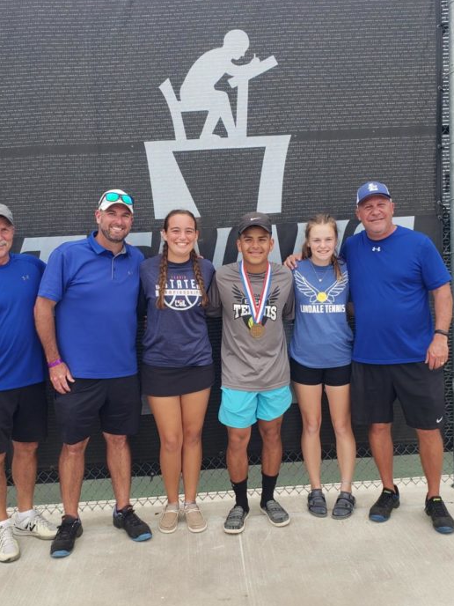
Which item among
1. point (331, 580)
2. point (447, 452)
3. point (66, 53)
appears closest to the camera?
point (331, 580)

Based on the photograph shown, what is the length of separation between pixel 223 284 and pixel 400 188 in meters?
1.41

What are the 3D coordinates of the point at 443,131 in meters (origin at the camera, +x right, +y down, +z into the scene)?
(1.40, -1.10, 3.52)

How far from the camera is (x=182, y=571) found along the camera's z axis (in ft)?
8.78

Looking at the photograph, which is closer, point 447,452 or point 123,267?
point 123,267

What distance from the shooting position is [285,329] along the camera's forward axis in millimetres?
3556

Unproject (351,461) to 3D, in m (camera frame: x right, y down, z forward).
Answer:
(0.75, 0.96, 3.22)

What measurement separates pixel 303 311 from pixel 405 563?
1.41m

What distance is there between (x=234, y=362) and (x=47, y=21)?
2365 mm

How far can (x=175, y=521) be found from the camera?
3059mm

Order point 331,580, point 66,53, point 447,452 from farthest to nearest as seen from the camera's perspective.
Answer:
1. point 447,452
2. point 66,53
3. point 331,580

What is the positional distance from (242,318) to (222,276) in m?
0.27

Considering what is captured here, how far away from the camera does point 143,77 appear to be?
3.35m

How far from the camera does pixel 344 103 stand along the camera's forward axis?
3.44 meters

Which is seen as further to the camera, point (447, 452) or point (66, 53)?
point (447, 452)

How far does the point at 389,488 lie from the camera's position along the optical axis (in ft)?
10.5

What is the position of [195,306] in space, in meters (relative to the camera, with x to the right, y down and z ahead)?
(-0.17, 0.02, 2.95)

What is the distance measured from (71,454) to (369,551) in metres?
1.69

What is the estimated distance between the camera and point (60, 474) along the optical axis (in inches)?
119

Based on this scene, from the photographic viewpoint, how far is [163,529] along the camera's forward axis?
3033mm

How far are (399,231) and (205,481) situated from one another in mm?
2164

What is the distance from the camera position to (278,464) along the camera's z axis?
312cm

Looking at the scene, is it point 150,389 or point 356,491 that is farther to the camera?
point 356,491
